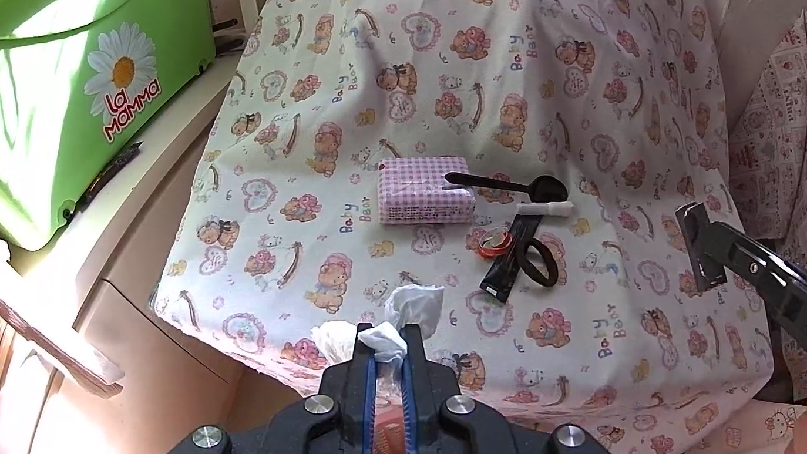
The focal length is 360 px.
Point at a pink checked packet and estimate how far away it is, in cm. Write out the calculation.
Pixel: (413, 195)
Endpoints: (378, 190), (469, 189)
Apparent size = √((469 − 378)² + (190 − 189)²) = 91 px
Actual size ≈ 6.9 cm
Distance = focal length × actual size ÷ apparent size = 360 × 6.9 ÷ 91 = 27.3 cm
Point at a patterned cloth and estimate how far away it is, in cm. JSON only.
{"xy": [504, 9], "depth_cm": 24.5}
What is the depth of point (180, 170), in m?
0.366
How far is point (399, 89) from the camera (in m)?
0.300
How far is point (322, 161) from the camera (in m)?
0.312
